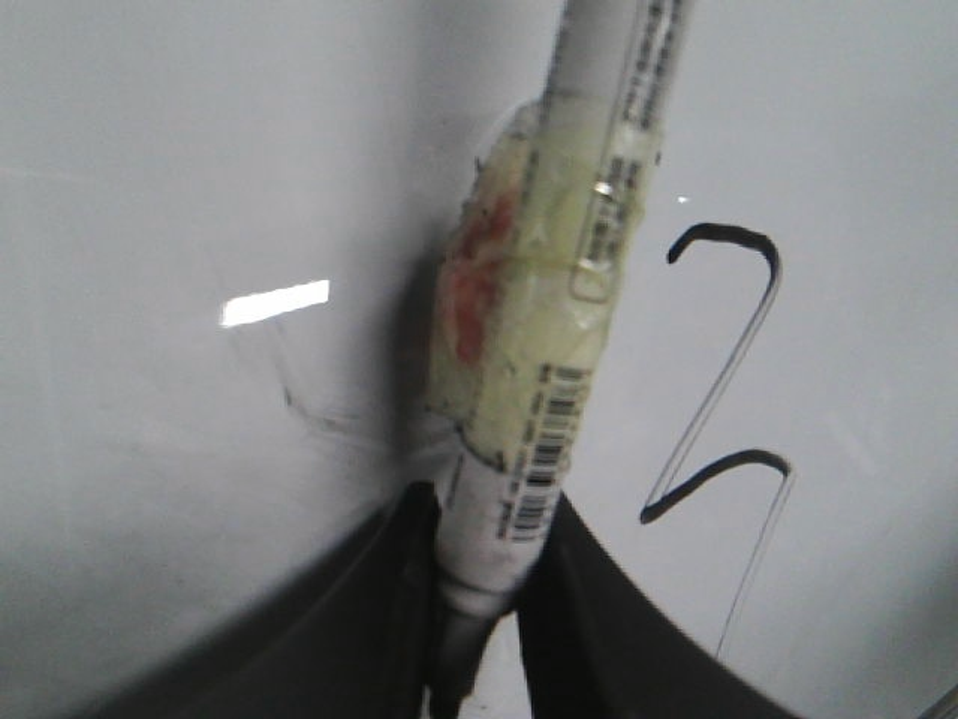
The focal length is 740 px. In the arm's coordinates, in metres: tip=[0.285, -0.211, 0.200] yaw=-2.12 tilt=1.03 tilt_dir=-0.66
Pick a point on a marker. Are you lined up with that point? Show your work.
Marker: at (545, 345)
Where the gripper would land if lowered vertically: (477, 539)
Error right in the picture ≈ -0.003 m
Error up in the picture ≈ 0.004 m
Picture right, in the arm's axes = (cos(yaw), sin(yaw)) = (cos(-2.12), sin(-2.12)) = (-0.522, -0.853)
Picture up, in the arm's axes = (-sin(yaw), cos(yaw)) = (0.853, -0.522)
Move = error right × picture right + error up × picture up = -0.003 × (-0.522, -0.853) + 0.004 × (0.853, -0.522) = (0.005, 0.000) m
Target = tip + move = (0.285, -0.211) + (0.005, 0.000) = (0.290, -0.211) m
Length of the move = √(0.005² + 0.000²) = 0.005 m
Lined up (within 0.02 m)? 0.005 < 0.02, so yes
